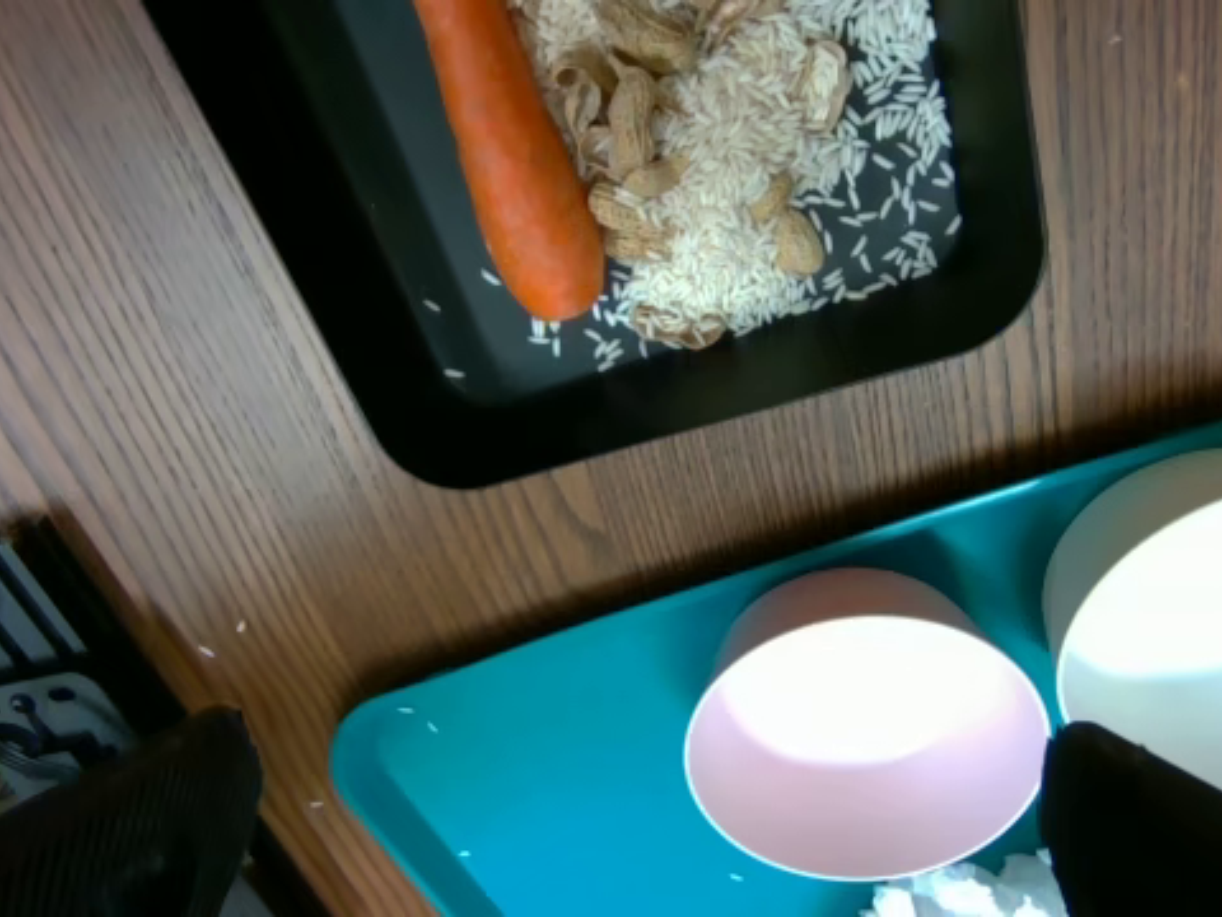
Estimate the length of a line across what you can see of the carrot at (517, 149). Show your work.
Actual size: about 2.6 cm
Edge pixels: (464, 169), (558, 135)
Size in pixels = sqrt((558 - 464)^2 + (169 - 135)^2) = 100 px
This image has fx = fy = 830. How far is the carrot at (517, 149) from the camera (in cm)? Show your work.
Depth = focal length * actual size / size in pixels = 830 * 2.6 / 100 = 21.6 cm
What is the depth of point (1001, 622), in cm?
30.3
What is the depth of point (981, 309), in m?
0.225
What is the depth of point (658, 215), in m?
0.226
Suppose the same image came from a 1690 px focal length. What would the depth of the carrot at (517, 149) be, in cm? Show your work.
Depth = focal length * actual size / size in pixels = 1690 * 2.6 / 100 = 43.9 cm
